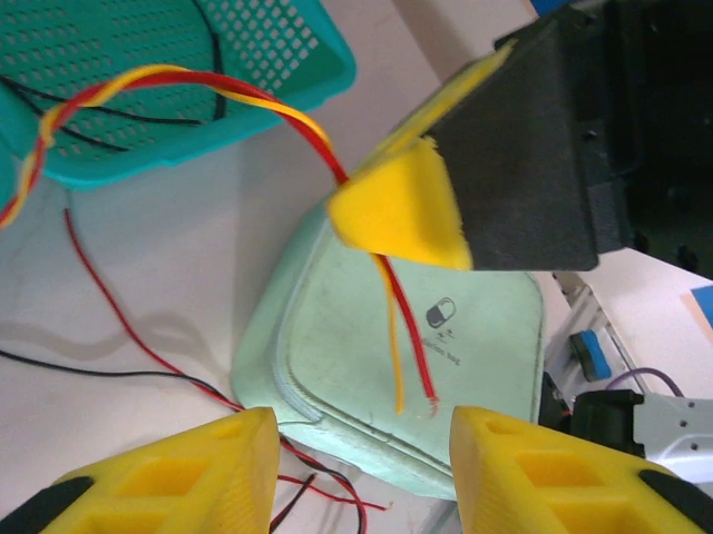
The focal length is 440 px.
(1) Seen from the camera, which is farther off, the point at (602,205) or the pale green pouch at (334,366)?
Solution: The pale green pouch at (334,366)
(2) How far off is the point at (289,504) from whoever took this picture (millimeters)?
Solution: 337 millimeters
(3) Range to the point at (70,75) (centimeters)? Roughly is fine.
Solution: 34 centimeters
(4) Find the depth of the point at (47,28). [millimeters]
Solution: 336 millimeters
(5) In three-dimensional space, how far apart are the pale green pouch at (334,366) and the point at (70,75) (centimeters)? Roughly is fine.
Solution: 30 centimeters
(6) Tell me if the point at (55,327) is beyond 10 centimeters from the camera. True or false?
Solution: True
